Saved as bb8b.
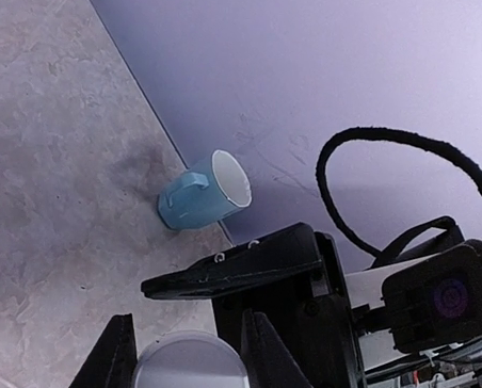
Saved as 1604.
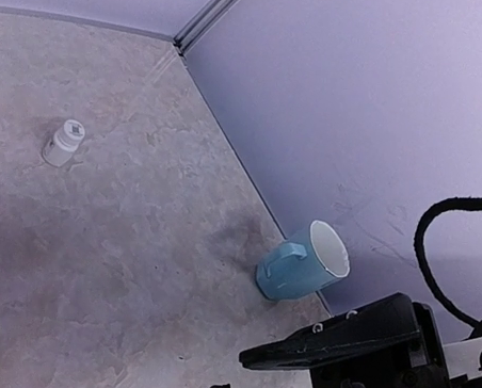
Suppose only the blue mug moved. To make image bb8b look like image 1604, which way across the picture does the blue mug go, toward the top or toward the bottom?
Toward the bottom
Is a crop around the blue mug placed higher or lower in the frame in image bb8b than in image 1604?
Higher
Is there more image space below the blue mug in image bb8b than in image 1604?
Yes
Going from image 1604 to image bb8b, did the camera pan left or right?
Right
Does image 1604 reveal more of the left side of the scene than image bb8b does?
Yes
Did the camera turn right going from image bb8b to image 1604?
No
